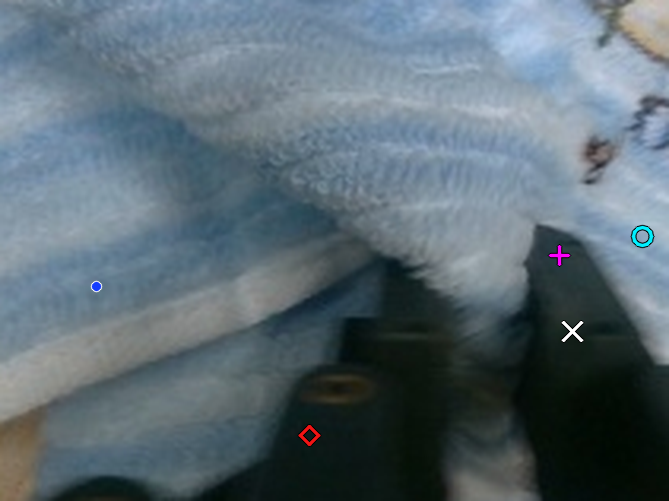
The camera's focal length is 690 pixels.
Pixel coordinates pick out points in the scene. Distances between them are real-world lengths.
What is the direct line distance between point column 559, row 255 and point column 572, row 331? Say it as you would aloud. Two centimetres
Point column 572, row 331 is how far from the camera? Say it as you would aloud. Eight centimetres
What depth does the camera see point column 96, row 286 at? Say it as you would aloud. Ten centimetres
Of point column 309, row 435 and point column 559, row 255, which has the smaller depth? Point column 309, row 435
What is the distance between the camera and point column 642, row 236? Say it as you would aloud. Twelve centimetres
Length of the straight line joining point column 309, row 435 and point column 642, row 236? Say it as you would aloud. Eight centimetres
